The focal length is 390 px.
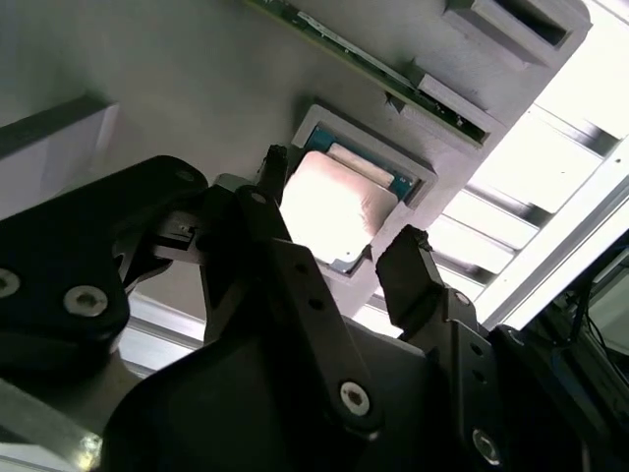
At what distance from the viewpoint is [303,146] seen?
0.492ft

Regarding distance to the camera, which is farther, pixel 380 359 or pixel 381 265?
pixel 381 265

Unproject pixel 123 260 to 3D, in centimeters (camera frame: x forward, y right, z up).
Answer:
(8.2, -4.0, -0.6)

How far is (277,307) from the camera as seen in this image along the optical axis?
0.079 m

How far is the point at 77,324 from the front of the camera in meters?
0.059

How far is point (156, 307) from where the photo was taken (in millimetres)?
221

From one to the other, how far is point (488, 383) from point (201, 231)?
76mm

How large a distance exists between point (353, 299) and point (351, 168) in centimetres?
7.9

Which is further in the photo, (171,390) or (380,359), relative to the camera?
(380,359)

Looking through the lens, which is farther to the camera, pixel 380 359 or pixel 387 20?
pixel 387 20

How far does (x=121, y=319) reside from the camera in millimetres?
63

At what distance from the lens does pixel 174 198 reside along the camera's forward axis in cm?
9.5

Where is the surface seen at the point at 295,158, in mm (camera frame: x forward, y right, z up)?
(159, -7, 31)

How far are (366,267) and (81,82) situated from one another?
0.145 m

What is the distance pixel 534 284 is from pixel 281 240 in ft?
0.553

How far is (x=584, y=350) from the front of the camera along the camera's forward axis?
0.919 metres

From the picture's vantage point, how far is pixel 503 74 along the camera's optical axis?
0.145 meters

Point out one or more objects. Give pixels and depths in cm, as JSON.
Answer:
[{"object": "cpu", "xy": [339, 202], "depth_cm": 15.8}]
